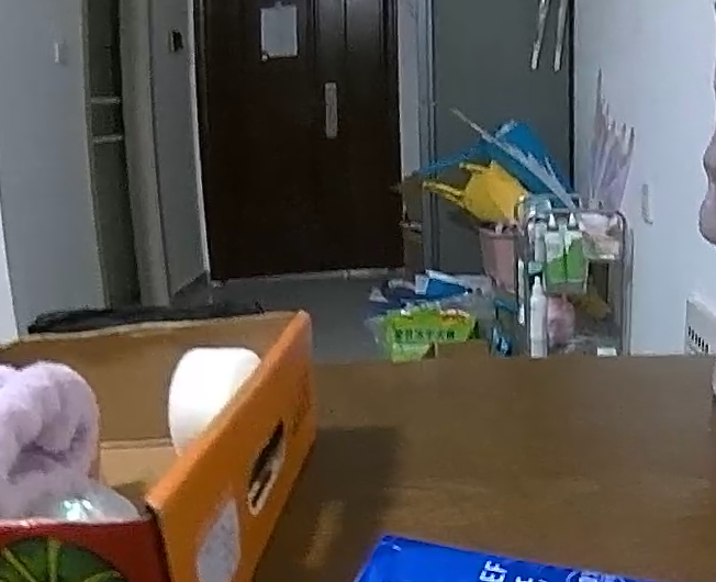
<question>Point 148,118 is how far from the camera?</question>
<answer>4.1 m</answer>
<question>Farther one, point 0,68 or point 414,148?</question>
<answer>Point 414,148</answer>
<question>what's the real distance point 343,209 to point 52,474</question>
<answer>4.6 m</answer>
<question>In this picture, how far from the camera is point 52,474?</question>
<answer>0.3 m</answer>
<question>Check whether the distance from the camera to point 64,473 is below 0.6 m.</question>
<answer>Yes</answer>
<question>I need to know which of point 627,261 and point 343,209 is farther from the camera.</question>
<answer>Point 343,209</answer>
